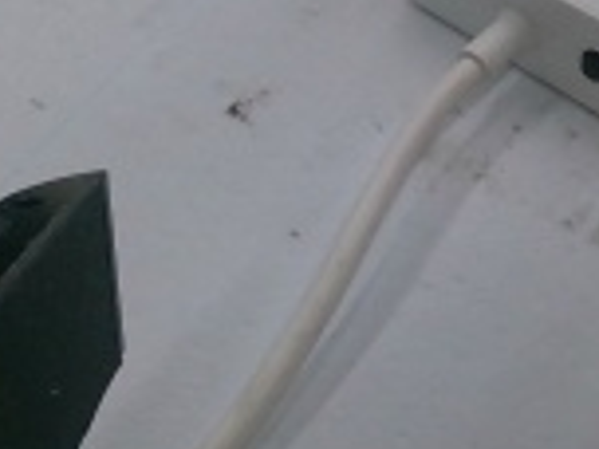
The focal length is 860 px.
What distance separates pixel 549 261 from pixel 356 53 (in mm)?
83

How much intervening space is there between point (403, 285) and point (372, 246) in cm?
1.3

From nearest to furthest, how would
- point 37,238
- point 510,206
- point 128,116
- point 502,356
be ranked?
point 37,238 → point 502,356 → point 510,206 → point 128,116

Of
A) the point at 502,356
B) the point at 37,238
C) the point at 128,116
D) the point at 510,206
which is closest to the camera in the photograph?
the point at 37,238

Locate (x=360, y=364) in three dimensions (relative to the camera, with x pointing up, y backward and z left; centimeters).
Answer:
(-3.0, -18.7, -1.4)

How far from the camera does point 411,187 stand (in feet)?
0.694

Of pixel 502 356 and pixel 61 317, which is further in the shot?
pixel 502 356

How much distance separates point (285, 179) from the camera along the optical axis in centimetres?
21.7

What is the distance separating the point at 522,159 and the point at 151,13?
0.120m

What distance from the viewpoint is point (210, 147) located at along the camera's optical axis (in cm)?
22.6

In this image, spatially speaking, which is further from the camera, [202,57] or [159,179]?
[202,57]

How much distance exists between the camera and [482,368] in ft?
0.598

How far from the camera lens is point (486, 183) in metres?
0.209

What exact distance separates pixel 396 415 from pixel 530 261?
4.8 centimetres

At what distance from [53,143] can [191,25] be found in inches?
2.12

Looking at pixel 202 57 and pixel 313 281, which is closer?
pixel 313 281

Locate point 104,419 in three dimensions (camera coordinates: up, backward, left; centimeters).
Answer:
(-4.2, -18.7, 4.2)

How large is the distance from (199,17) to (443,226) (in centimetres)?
10.3

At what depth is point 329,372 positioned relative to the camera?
187 millimetres

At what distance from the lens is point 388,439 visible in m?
0.176

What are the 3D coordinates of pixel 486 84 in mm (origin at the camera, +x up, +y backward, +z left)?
(37, -226, -50)

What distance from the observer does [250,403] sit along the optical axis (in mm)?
181

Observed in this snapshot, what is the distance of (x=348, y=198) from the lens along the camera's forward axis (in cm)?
21.2
